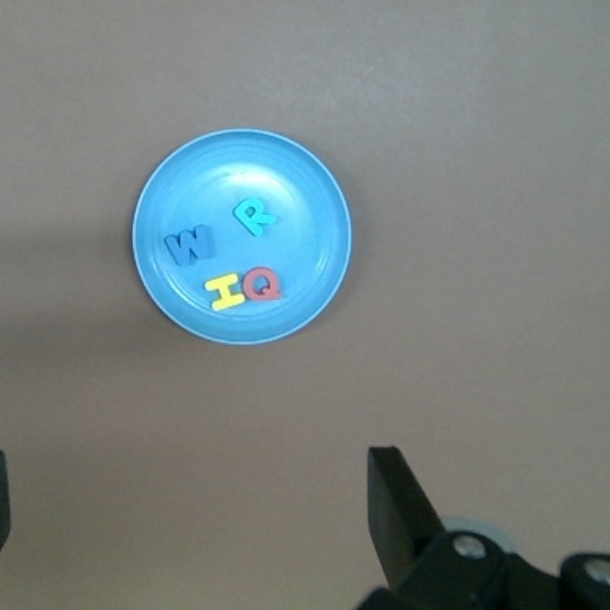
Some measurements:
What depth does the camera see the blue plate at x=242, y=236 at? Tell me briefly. About 57.2cm from the camera.
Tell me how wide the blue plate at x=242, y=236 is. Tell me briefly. About 19.6cm, judging by the image.
